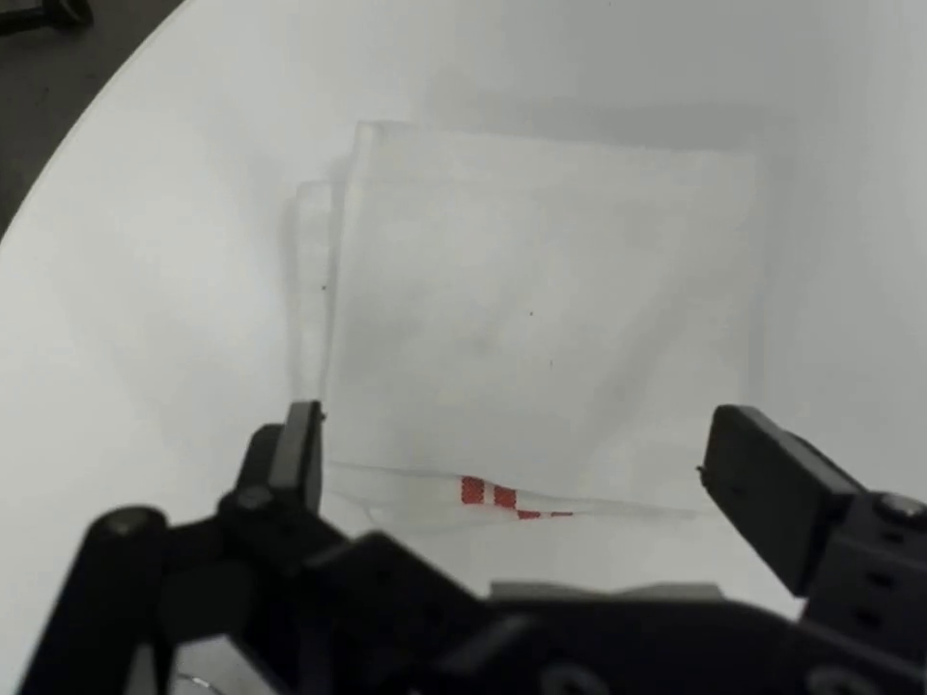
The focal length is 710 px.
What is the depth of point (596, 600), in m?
0.10
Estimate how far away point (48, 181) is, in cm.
31.1
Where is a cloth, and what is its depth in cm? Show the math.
Position in the image: (543, 344)
Edges: (335, 297), (753, 335)
Apparent span = sqrt((753 - 335)^2 + (335 - 297)^2) = 420 px
Physical span: about 17.3 cm
Distance from the camera = focal length * physical span / apparent span = 710 * 17.3 / 420 = 29.2 cm
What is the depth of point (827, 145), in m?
0.27
